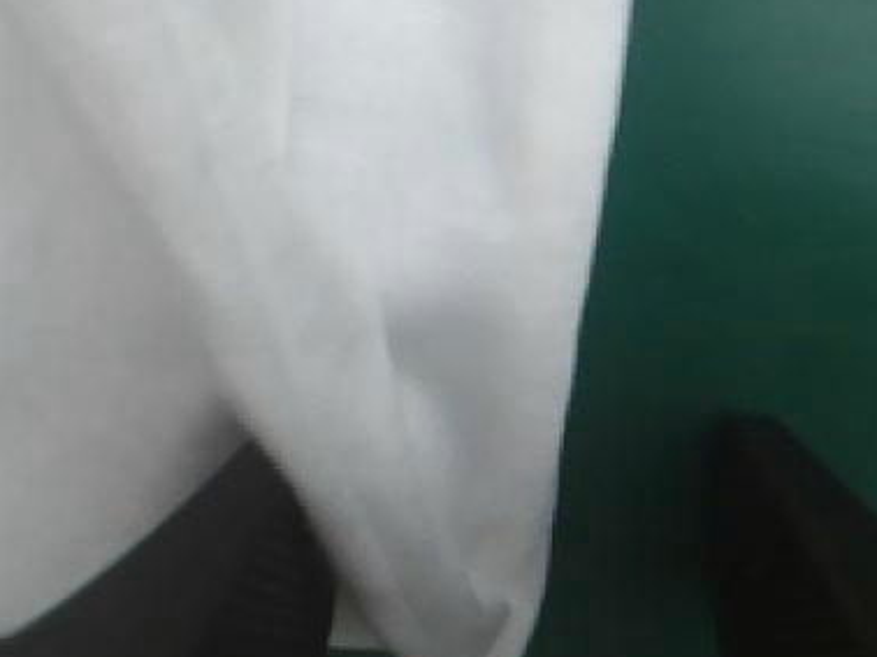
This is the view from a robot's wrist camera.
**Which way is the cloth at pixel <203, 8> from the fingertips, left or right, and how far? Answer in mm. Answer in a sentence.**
The left/right gap between the gripper fingers and the cloth at pixel <203, 8> measures 26 millimeters left.

